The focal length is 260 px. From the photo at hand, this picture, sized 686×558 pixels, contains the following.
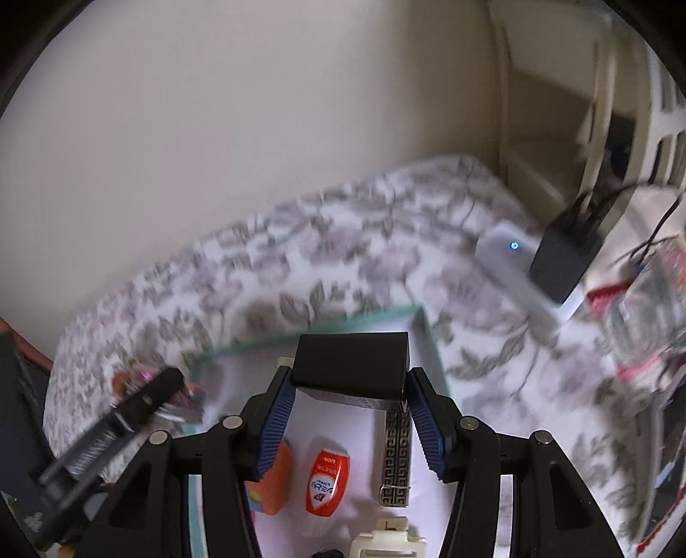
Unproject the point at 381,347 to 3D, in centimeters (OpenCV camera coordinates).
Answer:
(1.4, 1.9, 10.9)

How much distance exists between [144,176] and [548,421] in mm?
606

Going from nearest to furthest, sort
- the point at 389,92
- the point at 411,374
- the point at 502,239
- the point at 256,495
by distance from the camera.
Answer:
the point at 411,374 < the point at 256,495 < the point at 502,239 < the point at 389,92

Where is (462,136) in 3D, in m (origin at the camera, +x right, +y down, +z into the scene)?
(0.193, -0.278, 0.348)

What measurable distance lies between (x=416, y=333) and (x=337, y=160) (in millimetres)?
294

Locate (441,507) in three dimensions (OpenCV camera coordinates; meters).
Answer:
(0.068, 0.148, 0.139)

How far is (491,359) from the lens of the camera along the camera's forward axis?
0.19m

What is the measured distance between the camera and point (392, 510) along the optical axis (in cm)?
14.8

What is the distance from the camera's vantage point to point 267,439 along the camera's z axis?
2.89 inches

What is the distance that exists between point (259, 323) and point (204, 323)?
89 mm

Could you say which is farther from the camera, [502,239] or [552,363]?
[502,239]

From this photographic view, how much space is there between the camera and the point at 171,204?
1.185ft

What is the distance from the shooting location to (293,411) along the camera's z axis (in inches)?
8.32

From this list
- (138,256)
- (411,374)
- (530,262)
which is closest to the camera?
(411,374)

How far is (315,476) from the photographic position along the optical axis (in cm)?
16.0

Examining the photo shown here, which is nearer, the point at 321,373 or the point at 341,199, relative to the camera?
the point at 321,373

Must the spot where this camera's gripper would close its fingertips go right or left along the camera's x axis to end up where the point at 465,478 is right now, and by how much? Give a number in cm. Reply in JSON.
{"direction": "right", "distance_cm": 2.9}

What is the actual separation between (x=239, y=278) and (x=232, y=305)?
4.1 centimetres

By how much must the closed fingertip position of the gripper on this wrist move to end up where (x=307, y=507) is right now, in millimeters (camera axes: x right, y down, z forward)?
(-30, 112, 19)

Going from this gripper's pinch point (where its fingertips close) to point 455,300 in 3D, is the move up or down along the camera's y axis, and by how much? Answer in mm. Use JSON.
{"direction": "up", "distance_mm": 39}

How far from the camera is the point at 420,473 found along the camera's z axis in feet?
0.52

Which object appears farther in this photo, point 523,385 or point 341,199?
point 341,199

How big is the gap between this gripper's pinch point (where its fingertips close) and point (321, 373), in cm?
2.3

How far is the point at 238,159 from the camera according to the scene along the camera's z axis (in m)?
0.33

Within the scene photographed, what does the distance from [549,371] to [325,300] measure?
0.740ft

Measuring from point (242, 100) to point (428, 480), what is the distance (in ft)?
1.55

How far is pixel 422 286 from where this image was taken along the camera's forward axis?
0.815 feet
